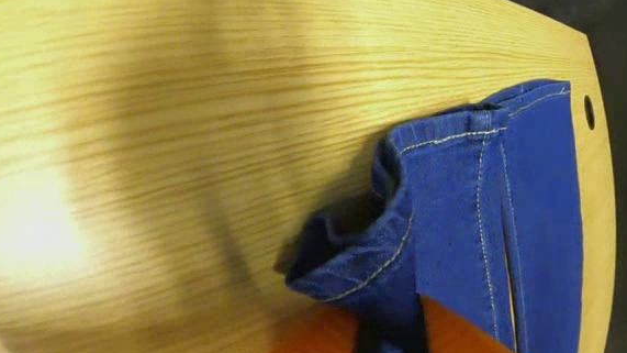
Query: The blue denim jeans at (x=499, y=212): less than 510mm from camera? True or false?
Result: True
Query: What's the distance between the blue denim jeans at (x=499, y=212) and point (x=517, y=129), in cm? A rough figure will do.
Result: Approximately 8cm
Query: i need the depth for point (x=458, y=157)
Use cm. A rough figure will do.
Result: Approximately 18cm
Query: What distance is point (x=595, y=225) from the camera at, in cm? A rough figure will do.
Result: Approximately 41cm
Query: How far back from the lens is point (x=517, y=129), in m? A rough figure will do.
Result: Approximately 0.23m
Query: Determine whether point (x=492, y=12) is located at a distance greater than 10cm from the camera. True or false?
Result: True
